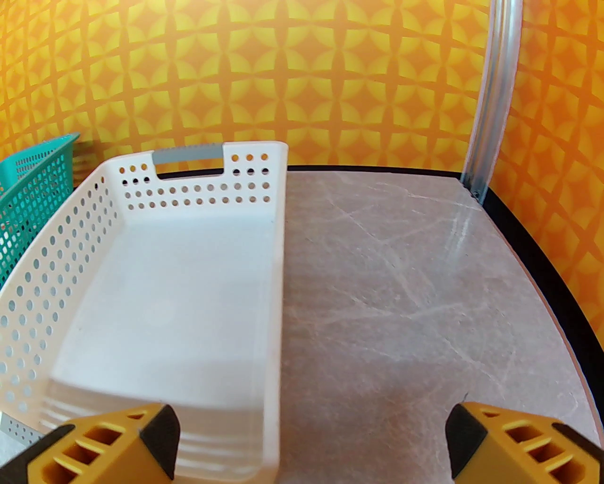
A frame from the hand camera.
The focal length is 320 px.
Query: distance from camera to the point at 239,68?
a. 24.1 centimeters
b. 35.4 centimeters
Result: b.
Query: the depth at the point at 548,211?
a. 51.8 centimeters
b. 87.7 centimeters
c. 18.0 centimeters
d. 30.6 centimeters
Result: d.
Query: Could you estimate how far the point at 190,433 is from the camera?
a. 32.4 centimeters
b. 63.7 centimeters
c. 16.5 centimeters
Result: c.
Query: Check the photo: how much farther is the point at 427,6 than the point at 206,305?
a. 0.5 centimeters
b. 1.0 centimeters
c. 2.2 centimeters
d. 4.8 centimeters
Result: d.
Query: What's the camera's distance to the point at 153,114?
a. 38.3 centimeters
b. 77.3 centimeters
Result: a.
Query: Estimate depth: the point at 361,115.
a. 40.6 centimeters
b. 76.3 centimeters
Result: a.
